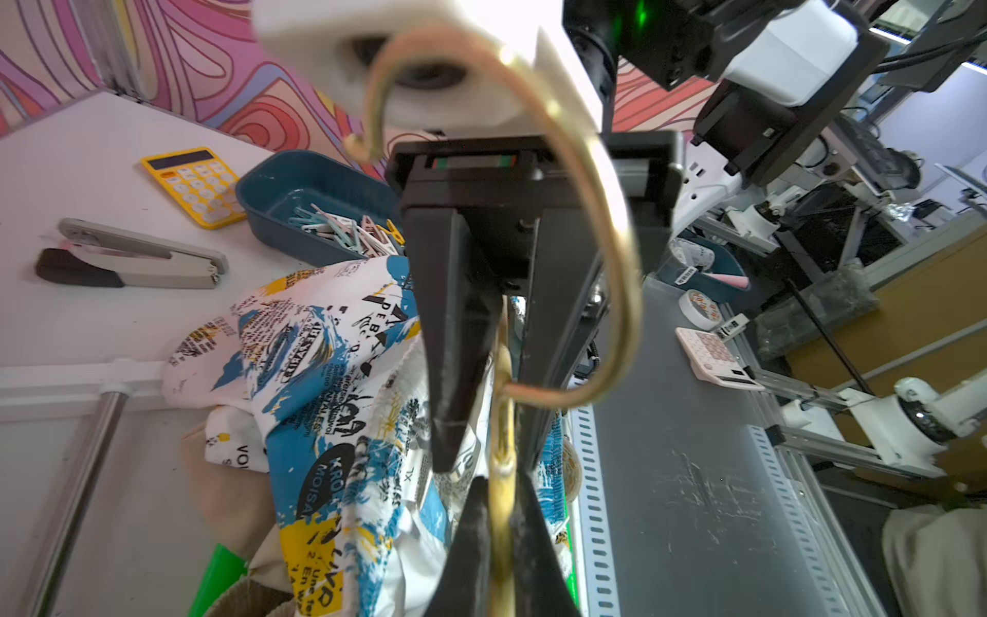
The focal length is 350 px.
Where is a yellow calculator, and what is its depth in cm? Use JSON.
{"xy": [197, 178], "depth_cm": 49.5}
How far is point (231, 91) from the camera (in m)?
0.603
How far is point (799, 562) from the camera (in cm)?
48.9
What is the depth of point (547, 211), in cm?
11.0
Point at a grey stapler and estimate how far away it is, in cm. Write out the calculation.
Pixel: (108, 255)
Edge pixels: (127, 285), (139, 233)
Size in pixels = √((139 - 127)² + (285 - 233)²) = 53 px
Physical size ≈ 5.7 cm
Depth = focal length × physical size / size in pixels = 350 × 5.7 / 53 = 37.6 cm
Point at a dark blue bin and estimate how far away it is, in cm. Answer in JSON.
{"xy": [299, 178], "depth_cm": 55.5}
